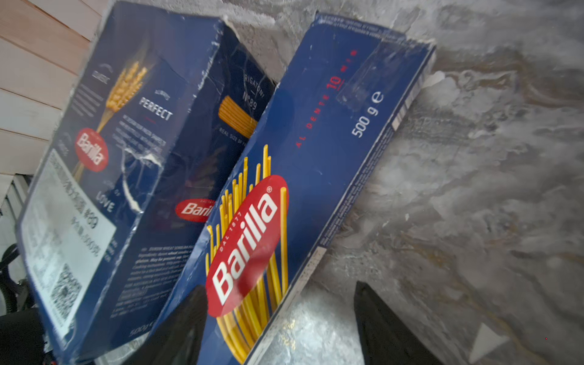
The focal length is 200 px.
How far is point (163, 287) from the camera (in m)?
0.139
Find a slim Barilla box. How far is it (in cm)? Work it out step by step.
Position in the image: (173, 92)
Edges: (48, 334), (209, 17)
Apparent size = √((209 - 48)² + (334 - 17)²) = 356 px
True size ≈ 18.8 cm
Distance = focal length × true size / apparent size = 200 × 18.8 / 356 = 10.6 cm
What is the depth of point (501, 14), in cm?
11.3
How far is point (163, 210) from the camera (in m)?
0.114
